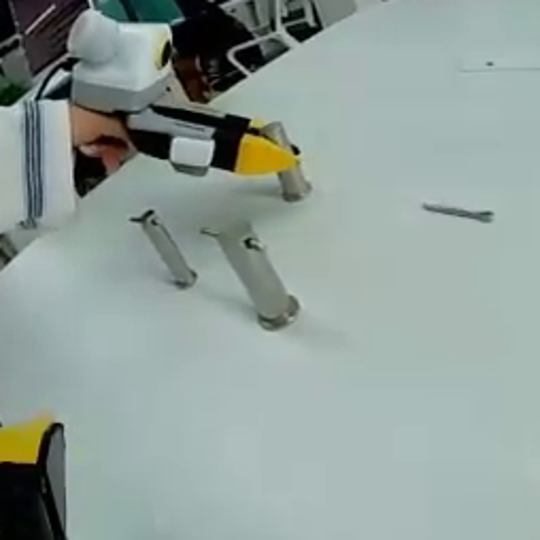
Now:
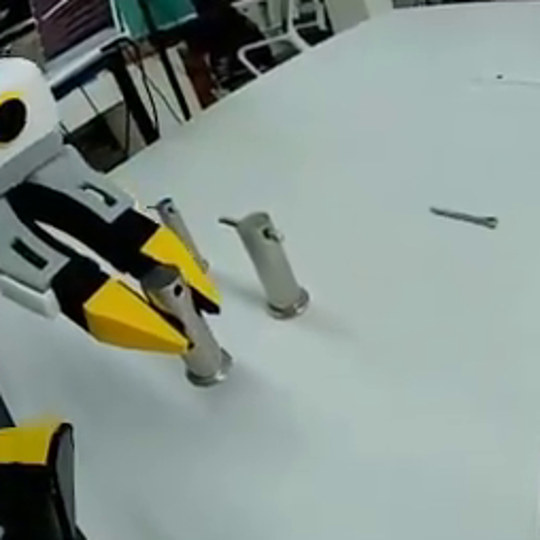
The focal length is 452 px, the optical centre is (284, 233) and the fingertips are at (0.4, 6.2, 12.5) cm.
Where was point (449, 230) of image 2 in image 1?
[443, 226]
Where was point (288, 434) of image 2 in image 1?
[284, 441]
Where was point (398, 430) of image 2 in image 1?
[397, 440]
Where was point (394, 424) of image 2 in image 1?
[392, 434]
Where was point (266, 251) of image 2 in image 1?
[250, 261]
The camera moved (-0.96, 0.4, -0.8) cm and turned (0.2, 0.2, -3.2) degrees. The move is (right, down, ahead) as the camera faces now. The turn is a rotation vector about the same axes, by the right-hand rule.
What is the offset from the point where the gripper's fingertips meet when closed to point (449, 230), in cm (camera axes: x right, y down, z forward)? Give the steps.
Match in image 1: (443, 226)
Lens distortion: small
Without the rotation = (443, 226) rotated by (-0.2, -0.2, 3.2) degrees = (441, 236)
Parallax in x = 441 - 449 = -8 px, too small to triangulate
Depth: about 28.8 cm
Right of the camera: about 11.0 cm
Down from the camera: about -0.2 cm
From the fingertips = (right, down, depth) - fingertips = (11.0, -0.2, 28.8) - (0.4, 6.2, 12.5) = (10.6, -6.4, 16.3) cm
Would closing now pinch that exact spot? no
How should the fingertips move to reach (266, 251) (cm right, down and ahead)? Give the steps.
Match in image 1: (250, 261)
Lens distortion: small
Without the rotation = (250, 261) rotated by (-0.2, -0.2, 3.2) degrees = (247, 261)
Parallax in x = 247 - 266 = -19 px
Pixels from centre = 247 - 284 = -37 px
Depth = (focal length * move right - pixels from centre * move ahead) / parallax = (452 * (-0.96) - (-37) * (-0.8)) / (-19) = (-433.92 - 29.6) / (-19) = -463.52 / (-19) = 24.4 cm
Right of the camera = (x - centre x) * depth / focal length = (266 - 284) * 24.4 / 452 = -1.0 cm
Down from the camera = (y - centre y) * depth / focal length = (251 - 233) * 24.4 / 452 = 1.0 cm
From the fingertips = (right, down, depth) - fingertips = (-1.0, 1.0, 24.4) - (0.4, 6.2, 12.5) = (-1.4, -5.2, 11.9) cm
Would closing now pinch that exact spot? no
